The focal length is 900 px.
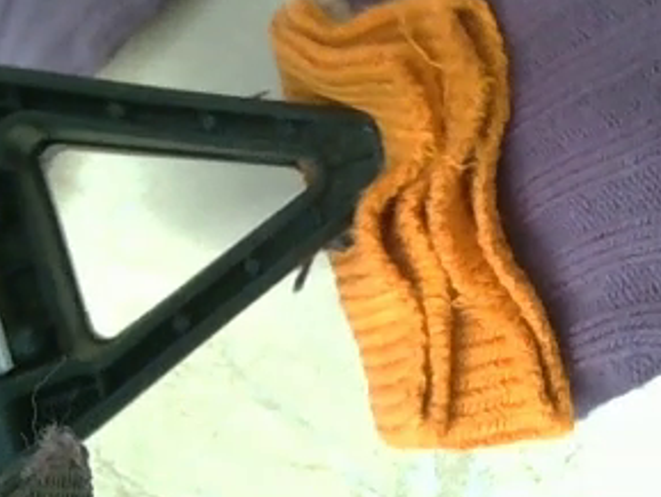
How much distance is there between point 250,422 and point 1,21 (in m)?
0.143

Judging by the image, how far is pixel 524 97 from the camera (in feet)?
0.486

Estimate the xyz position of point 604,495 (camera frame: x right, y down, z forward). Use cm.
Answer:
(4.8, 4.3, 15.7)

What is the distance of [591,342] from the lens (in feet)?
0.489

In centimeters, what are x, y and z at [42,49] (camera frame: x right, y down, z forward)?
(-8.1, -5.7, 26.0)

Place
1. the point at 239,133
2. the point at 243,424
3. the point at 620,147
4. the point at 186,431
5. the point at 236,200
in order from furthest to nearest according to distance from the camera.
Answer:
the point at 186,431 > the point at 243,424 > the point at 236,200 > the point at 239,133 > the point at 620,147

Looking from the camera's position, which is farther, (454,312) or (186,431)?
(186,431)

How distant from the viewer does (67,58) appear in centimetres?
24.8

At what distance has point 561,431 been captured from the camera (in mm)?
147

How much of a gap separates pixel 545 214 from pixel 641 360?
0.029 meters

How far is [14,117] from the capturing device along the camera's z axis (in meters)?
0.141

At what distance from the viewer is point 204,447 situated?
26.2cm

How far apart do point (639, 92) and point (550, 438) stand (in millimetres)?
59

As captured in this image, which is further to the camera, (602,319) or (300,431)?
(300,431)

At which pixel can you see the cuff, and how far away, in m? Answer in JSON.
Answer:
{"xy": [426, 241], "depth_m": 0.149}

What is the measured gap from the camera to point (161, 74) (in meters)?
0.233

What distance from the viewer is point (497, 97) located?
0.145 m

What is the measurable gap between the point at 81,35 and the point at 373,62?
0.117 m
